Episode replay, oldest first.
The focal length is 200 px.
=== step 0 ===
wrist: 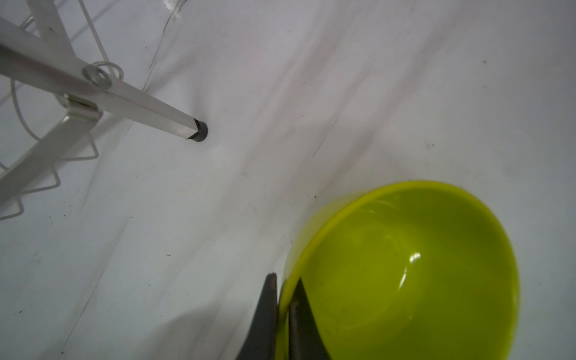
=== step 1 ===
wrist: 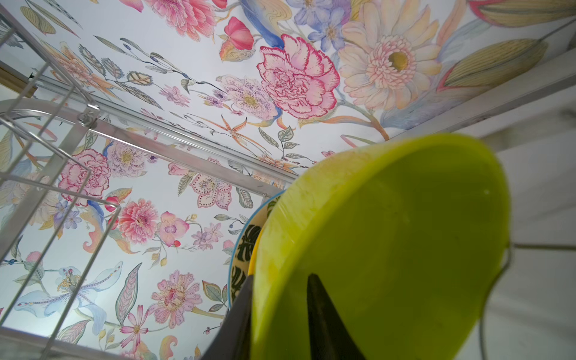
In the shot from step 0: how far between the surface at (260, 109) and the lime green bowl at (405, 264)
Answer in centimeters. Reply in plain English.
roughly 14 cm
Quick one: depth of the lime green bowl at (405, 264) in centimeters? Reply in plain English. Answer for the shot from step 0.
12 cm.
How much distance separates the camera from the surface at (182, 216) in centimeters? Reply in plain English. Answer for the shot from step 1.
68 cm from the camera.
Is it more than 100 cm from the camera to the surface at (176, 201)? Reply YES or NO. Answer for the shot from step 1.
NO
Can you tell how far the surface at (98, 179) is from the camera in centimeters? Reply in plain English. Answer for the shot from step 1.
Its depth is about 65 cm.
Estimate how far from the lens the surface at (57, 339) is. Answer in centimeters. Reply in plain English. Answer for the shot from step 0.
19 cm.
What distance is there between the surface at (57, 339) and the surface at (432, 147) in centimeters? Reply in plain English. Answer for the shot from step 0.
I'd say 36 cm.
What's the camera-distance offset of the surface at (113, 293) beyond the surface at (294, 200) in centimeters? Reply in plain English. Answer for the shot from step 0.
Around 3 cm, I think.
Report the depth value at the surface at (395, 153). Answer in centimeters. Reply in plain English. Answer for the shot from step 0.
Somewhere near 14 cm.
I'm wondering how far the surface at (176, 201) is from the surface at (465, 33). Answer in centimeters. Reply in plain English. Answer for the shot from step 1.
Straight line: 75 cm.
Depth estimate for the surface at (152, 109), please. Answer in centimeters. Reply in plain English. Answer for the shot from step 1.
Around 62 cm.
